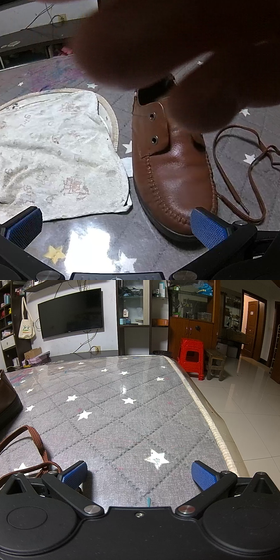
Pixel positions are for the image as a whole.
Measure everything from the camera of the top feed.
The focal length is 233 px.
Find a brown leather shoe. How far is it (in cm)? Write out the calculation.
Position in the image: (167, 166)
Edges: (132, 173), (207, 153)
Span in pixels = √((207 − 132)² + (173 − 153)²) = 78 px
Actual span ≈ 9.3 cm
Distance from the camera = focal length × actual span / span in pixels = 233 × 9.3 / 78 = 27.8 cm
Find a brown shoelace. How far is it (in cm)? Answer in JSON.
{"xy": [255, 160], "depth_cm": 30.4}
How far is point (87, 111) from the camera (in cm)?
41.9
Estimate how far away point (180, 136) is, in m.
0.26
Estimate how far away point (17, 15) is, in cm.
191.0
